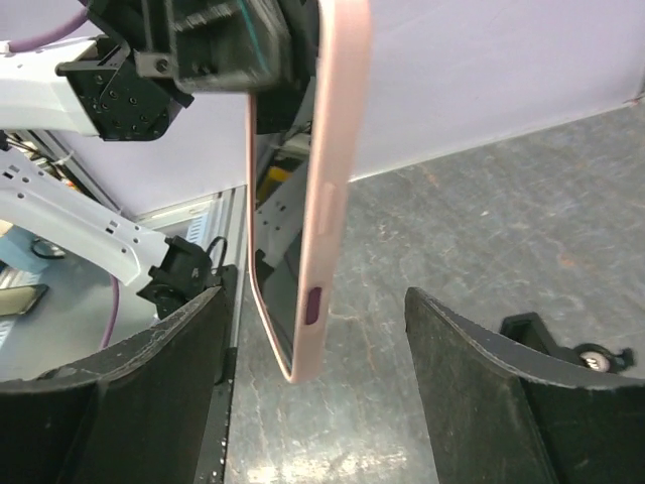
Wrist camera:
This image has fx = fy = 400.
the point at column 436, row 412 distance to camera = 11 cm
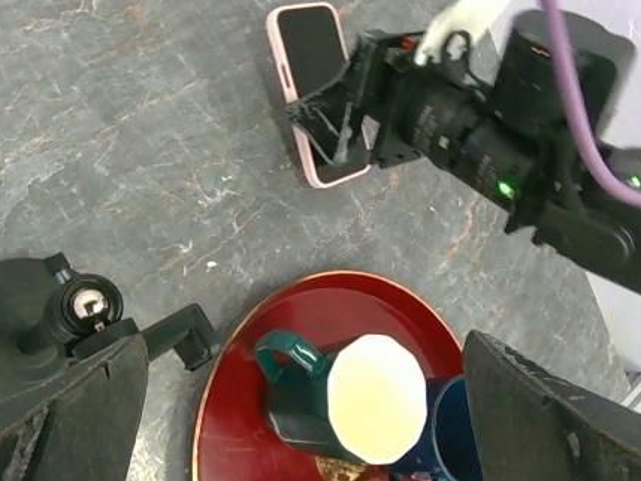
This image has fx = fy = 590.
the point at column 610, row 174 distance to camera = 32 cm
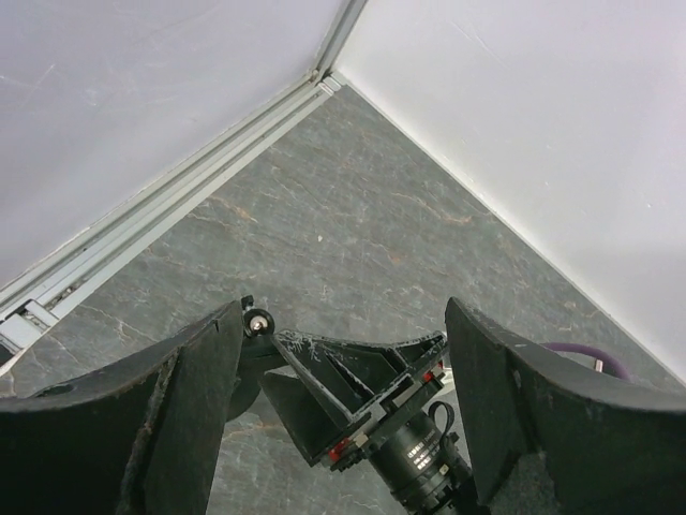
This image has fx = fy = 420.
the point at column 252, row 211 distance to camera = 58 cm
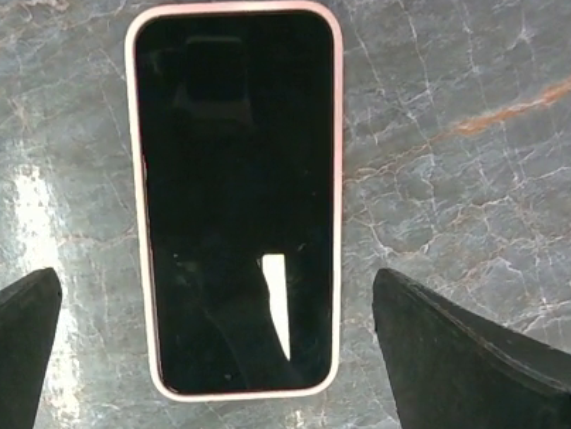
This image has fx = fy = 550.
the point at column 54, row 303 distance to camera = 14 cm
